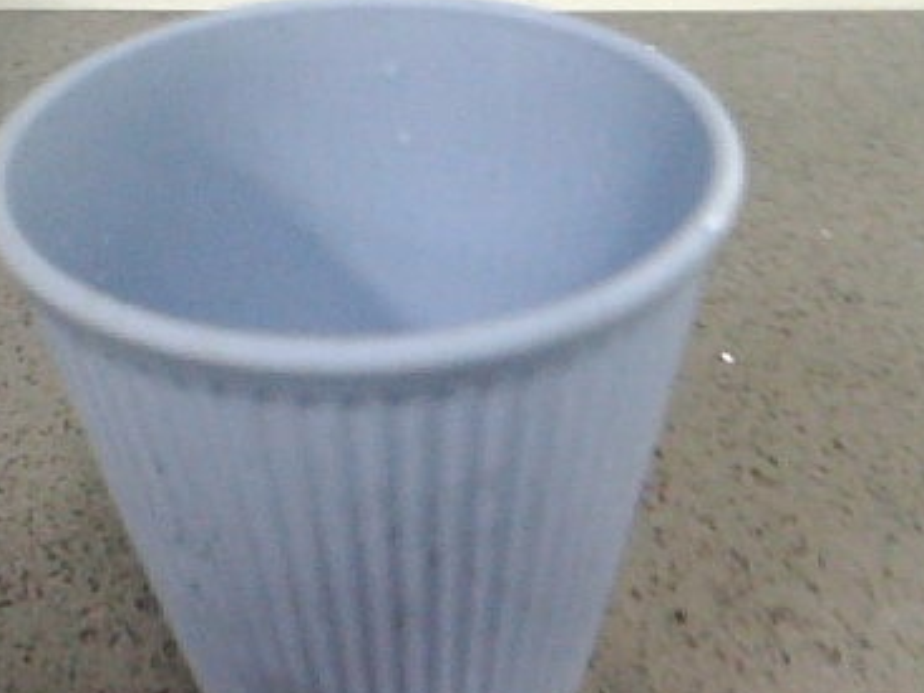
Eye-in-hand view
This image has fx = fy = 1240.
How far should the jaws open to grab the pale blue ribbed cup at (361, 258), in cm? 7.3
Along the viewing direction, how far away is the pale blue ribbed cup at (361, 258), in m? 0.173
